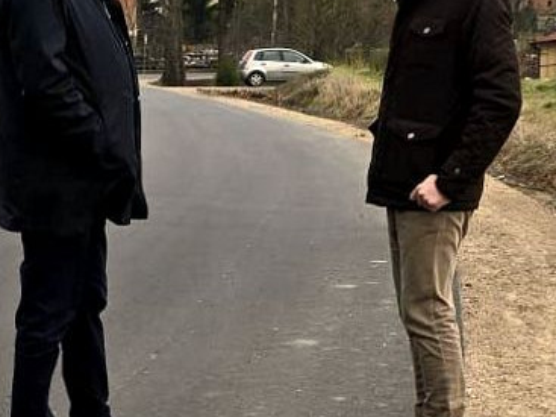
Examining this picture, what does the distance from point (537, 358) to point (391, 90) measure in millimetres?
2023

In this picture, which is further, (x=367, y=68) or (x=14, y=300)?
(x=367, y=68)

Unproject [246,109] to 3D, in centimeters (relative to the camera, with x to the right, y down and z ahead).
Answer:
(-78, -236, 3001)

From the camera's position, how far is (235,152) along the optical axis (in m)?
16.9

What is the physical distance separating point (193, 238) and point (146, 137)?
34.5 ft

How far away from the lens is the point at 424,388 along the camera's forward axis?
4008mm

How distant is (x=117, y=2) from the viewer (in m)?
3.96

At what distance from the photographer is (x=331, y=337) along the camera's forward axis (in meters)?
6.03

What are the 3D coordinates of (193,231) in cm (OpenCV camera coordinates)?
(-65, 17, 945)

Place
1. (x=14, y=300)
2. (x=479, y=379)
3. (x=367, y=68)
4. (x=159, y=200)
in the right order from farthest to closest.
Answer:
(x=367, y=68), (x=159, y=200), (x=14, y=300), (x=479, y=379)

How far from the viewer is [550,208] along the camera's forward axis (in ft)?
36.9

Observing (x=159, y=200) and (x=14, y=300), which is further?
(x=159, y=200)

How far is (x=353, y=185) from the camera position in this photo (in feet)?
42.2

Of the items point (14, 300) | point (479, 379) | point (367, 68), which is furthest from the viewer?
point (367, 68)

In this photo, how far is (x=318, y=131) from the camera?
73.0 feet

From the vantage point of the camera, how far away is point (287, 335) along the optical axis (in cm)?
607

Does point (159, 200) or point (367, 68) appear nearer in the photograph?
point (159, 200)

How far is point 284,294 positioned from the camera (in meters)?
7.06

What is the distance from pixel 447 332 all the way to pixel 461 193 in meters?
0.45

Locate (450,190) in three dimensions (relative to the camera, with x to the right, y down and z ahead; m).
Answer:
(0.51, -0.06, 3.83)

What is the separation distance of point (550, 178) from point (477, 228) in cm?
374

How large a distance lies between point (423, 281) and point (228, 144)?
1438cm

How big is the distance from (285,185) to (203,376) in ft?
24.7
